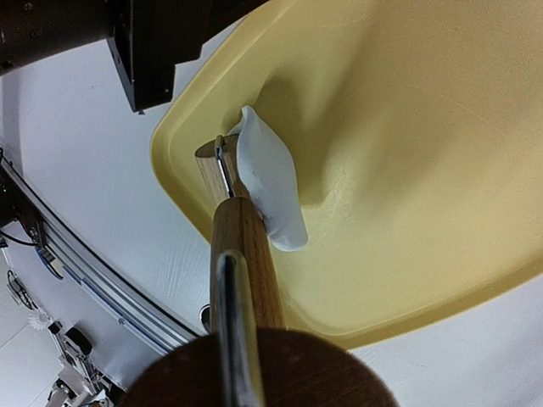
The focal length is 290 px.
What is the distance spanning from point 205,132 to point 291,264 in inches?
4.24

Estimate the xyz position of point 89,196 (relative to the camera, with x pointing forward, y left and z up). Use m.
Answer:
(0.275, 0.188, 0.008)

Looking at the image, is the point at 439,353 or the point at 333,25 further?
the point at 439,353

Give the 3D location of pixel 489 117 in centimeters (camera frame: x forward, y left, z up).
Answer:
(11.3, -11.3, 4.4)

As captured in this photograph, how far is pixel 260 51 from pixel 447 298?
195 mm

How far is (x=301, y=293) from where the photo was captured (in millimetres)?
213

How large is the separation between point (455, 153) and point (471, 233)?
51 mm

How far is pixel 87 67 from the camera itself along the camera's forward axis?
0.199m

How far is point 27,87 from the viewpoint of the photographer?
0.815 ft

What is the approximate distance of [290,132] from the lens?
0.528ft

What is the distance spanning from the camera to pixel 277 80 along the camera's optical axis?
0.150 metres

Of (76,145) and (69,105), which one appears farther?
(76,145)

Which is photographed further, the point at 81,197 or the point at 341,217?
the point at 81,197

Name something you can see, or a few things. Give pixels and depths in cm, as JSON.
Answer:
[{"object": "yellow tray", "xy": [408, 127], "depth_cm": 13.4}, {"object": "dough", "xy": [270, 181], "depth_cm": 14.1}, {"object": "rolling pin", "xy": [242, 237], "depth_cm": 10.9}]

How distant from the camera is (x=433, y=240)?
153mm

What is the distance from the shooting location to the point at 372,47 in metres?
0.123

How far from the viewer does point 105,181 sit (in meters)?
0.251

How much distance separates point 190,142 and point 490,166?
0.184m
